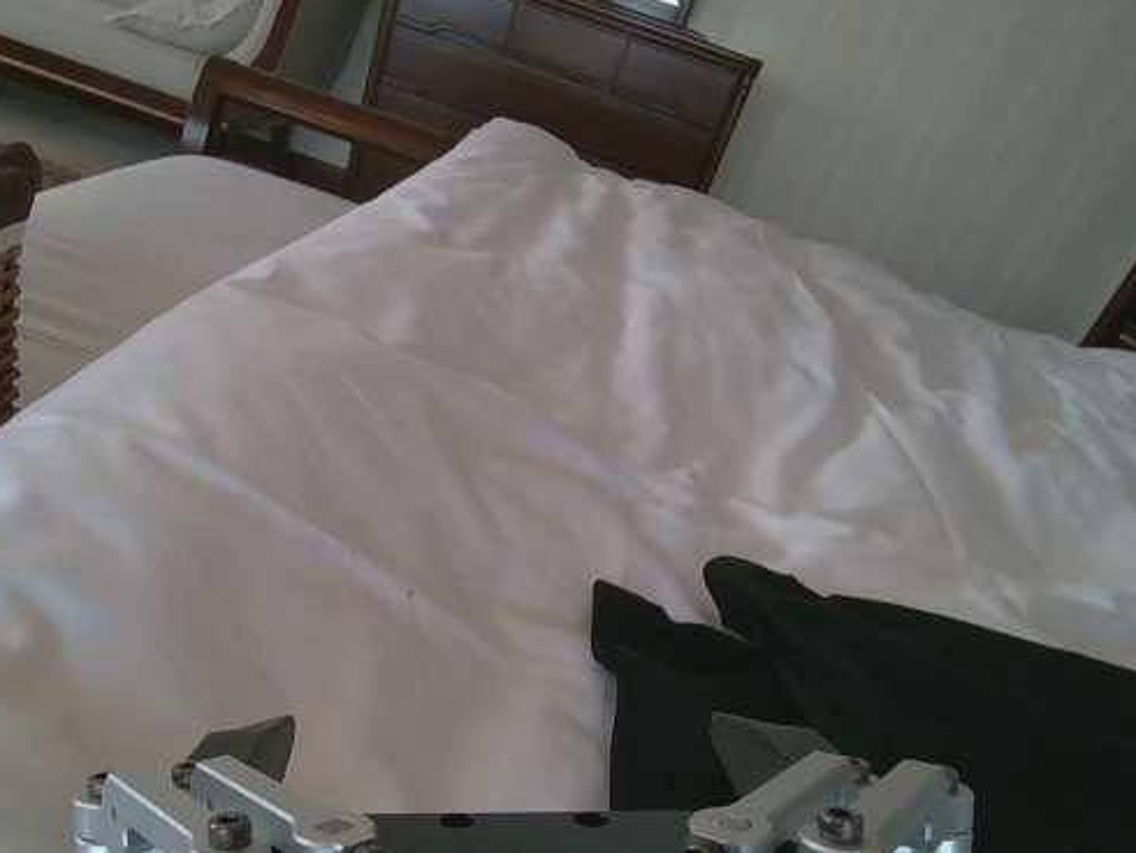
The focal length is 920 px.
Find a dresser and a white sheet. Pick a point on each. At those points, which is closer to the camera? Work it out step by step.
Dresser: at (485, 42), depth ~ 279.4 cm
White sheet: at (337, 501), depth ~ 34.4 cm
Comparison: 34.4 < 279.4
Answer: white sheet
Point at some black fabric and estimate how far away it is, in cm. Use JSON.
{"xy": [1072, 745], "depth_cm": 35.4}
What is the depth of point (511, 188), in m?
1.040
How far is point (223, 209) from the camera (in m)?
1.285
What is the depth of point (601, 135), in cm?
287.1
